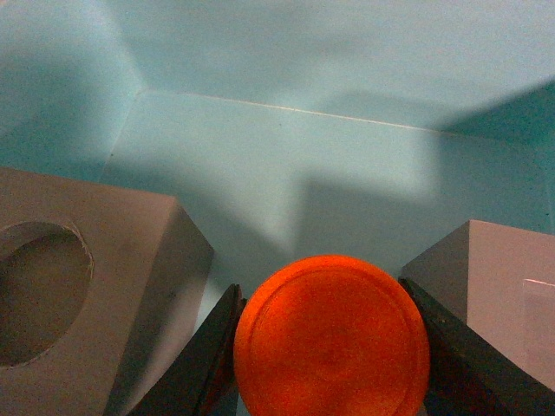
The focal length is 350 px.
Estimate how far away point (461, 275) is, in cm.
13.2
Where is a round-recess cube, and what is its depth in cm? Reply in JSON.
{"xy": [79, 295], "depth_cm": 13.1}
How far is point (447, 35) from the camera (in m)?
0.186
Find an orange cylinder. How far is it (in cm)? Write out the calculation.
Position in the image: (331, 339)
Edge pixels: (236, 335), (426, 335)
Size in the image = 426 − 236 = 190 px
Actual size ≈ 4.5 cm
Depth = focal length × actual size / size in the image = 350 × 4.5 / 190 = 8.3 cm
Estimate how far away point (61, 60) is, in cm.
19.1
